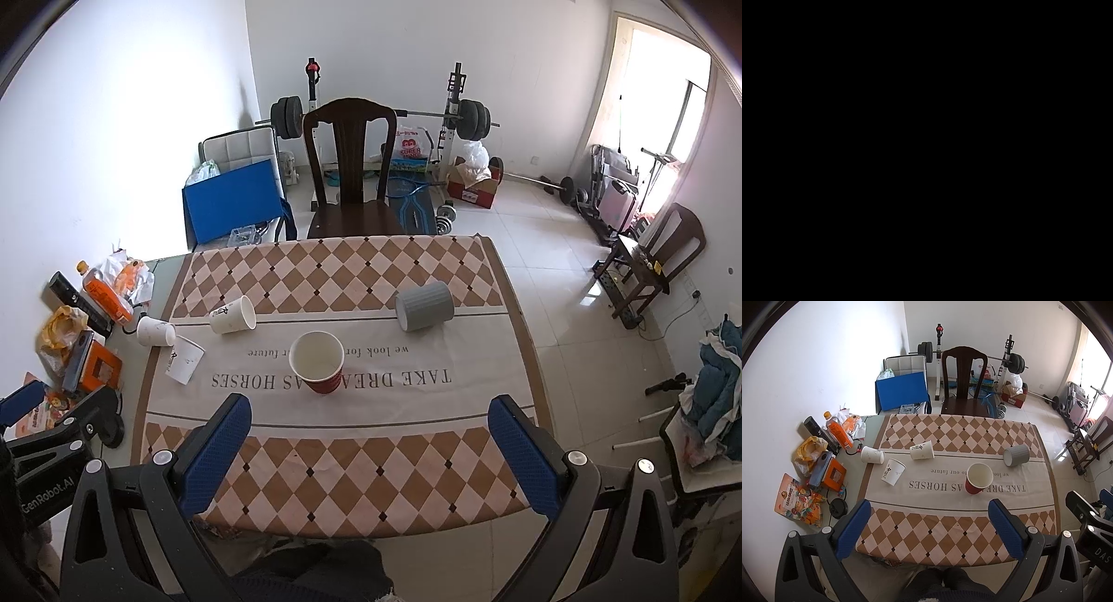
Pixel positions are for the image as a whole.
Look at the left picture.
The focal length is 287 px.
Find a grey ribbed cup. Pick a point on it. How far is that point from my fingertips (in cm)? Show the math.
Where the fingertips would meet: at (371, 393), depth ≈ 12.9 cm
Grey ribbed cup: at (425, 307), depth ≈ 53.7 cm
Ahead = object depth - fingertip depth = 53.7 - 12.9 = 40.8 cm
Right of the fingertips ≈ 10.6 cm
Down from the fingertips ≈ -5.1 cm
Total distance = sqrt(ahead^2 + right^2 + down^2) = sqrt(40.8^2 + 10.6^2 + (-5.1)^2) = 42.5 cm
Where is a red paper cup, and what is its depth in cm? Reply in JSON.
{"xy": [320, 365], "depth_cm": 48.6}
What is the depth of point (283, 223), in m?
1.308
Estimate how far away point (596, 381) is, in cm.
123.1
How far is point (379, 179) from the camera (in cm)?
129.9
